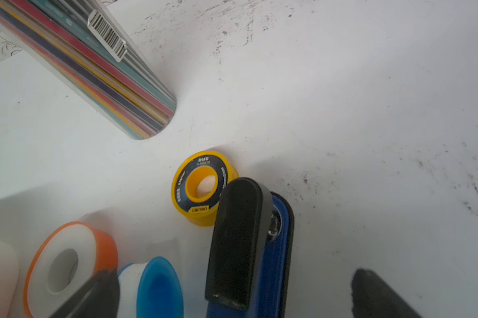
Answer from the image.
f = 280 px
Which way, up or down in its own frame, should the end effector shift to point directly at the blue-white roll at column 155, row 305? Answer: For pointing at the blue-white roll at column 155, row 305, the required vertical shift in the tool frame is down.
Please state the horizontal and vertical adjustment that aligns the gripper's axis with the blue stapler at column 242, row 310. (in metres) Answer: The sideways and vertical offset from the gripper's axis to the blue stapler at column 242, row 310 is 0.006 metres to the right and 0.052 metres down.
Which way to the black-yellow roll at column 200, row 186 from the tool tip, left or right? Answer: Left for the black-yellow roll at column 200, row 186.
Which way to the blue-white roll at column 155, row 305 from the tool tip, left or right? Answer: Left for the blue-white roll at column 155, row 305.
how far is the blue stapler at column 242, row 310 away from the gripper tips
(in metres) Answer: I'd put it at 0.058 metres.
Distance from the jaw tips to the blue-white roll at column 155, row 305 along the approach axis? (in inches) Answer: Roughly 1.8 inches ahead of the tips.
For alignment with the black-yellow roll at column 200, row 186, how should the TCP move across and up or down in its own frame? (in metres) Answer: Shift 0.025 metres to the left and 0.059 metres down.
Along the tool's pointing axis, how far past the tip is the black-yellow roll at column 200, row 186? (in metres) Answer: That'd be 0.125 metres.
